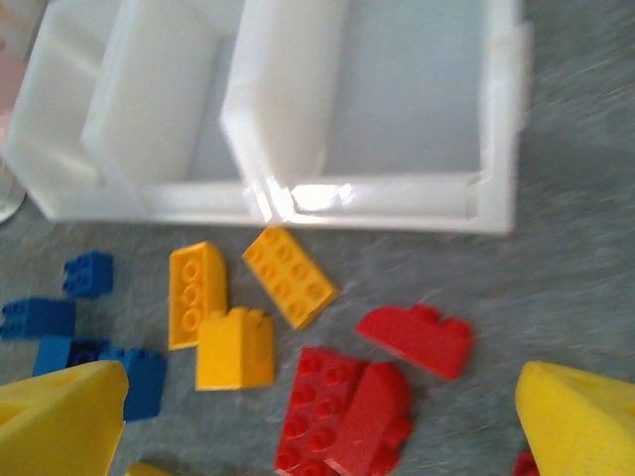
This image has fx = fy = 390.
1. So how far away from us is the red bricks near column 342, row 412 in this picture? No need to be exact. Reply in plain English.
About 19 centimeters.
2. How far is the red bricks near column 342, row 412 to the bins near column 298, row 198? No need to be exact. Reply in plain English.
I get 11 centimeters.
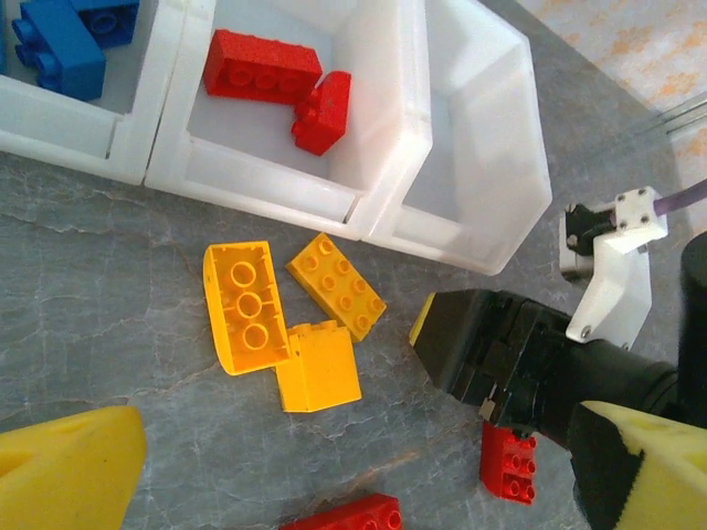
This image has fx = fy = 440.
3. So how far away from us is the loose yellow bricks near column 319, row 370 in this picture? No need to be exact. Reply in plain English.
About 22 centimeters.
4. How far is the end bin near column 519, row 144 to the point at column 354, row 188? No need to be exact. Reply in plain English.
I get 14 centimeters.
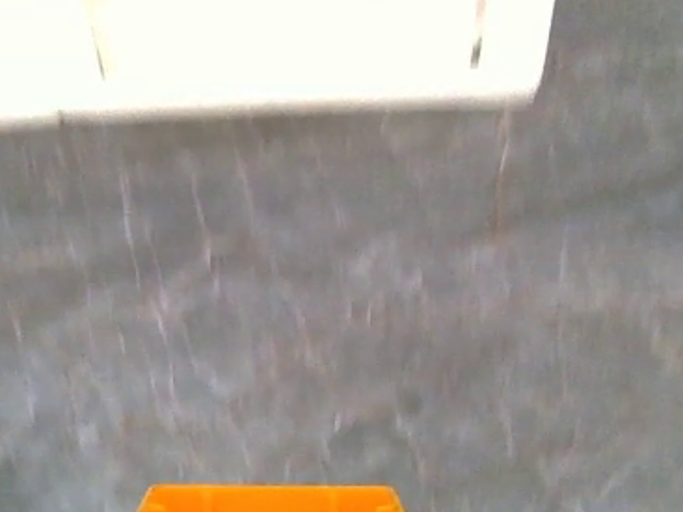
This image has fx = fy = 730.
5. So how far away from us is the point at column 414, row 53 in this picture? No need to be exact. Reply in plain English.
About 17 centimeters.
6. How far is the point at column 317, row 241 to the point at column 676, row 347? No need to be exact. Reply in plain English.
I get 10 centimeters.
